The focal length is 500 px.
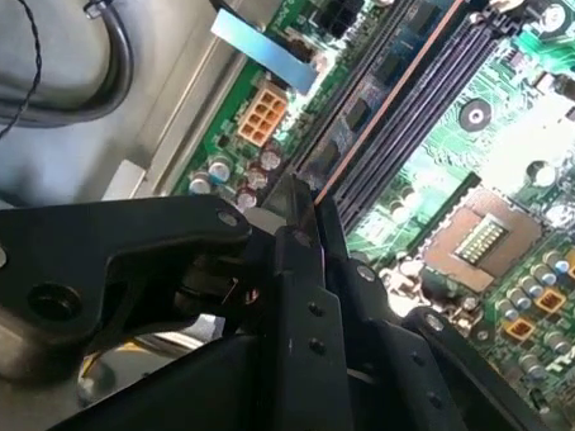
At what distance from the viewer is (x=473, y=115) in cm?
18.4

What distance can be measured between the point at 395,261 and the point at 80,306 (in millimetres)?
159

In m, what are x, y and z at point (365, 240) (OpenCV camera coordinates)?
(0.032, 0.010, 0.206)

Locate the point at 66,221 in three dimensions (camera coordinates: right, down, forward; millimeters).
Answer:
(-37, 1, 84)

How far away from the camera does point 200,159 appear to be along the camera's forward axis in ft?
0.61

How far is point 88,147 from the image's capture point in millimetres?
198

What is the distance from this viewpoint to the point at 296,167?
0.18 m

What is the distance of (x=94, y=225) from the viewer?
3.40 inches

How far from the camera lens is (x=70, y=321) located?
66 millimetres

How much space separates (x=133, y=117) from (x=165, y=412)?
14.9 centimetres

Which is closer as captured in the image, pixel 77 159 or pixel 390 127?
pixel 390 127

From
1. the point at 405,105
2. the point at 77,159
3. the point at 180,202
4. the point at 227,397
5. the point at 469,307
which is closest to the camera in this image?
the point at 227,397

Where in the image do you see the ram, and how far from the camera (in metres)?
(389,99), 0.175 metres

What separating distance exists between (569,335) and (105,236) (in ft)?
0.75

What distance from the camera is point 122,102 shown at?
186 millimetres

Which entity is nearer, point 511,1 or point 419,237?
point 511,1

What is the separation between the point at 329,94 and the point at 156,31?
0.218 ft

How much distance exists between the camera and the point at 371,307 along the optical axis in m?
0.11
